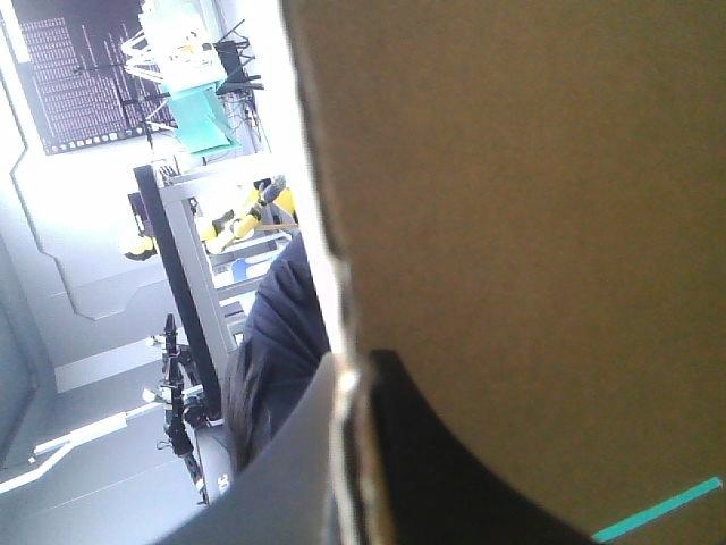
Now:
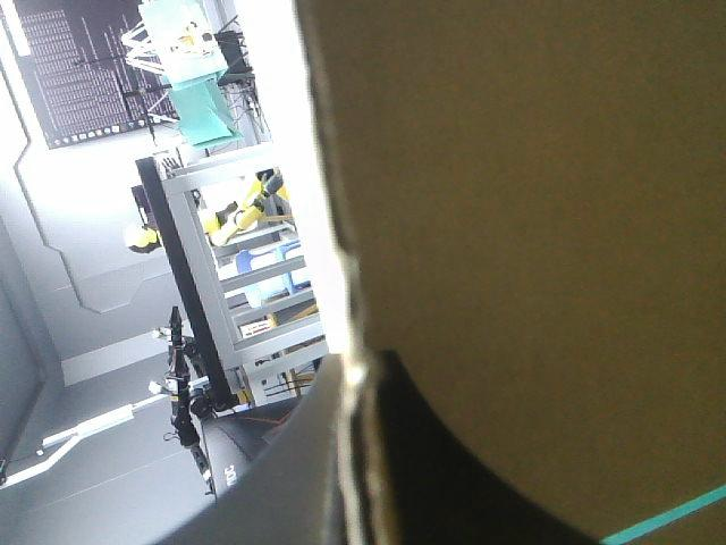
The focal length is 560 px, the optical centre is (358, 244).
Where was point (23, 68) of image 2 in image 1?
[22, 76]
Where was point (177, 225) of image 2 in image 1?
[173, 233]
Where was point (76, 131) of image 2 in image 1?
[74, 138]
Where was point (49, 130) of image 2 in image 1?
[46, 136]
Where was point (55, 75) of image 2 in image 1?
[53, 82]
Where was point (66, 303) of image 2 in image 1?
[60, 310]
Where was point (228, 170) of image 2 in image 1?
[225, 179]
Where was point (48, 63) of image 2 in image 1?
[47, 70]
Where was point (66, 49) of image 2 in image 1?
[65, 56]
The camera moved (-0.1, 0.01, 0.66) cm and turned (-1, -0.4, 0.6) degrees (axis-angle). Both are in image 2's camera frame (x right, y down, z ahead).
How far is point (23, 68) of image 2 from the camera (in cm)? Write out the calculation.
In image 1: (22, 76)
Lens distortion: small
With the camera's turn undone = (22, 76) rotated by (1, 0.4, -0.6) degrees = (24, 70)
Disparity in y = 70 - 68 = 2 px, too small to triangulate
Depth by eye ≈ 450.8 cm
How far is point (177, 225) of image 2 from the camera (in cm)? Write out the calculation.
In image 1: (173, 233)
Lens distortion: small
With the camera's turn undone = (173, 233) rotated by (1, 0.4, -0.6) degrees = (177, 225)
Disparity in x = 177 - 177 = 0 px, too small to triangulate
Depth by eye ≈ 144.9 cm
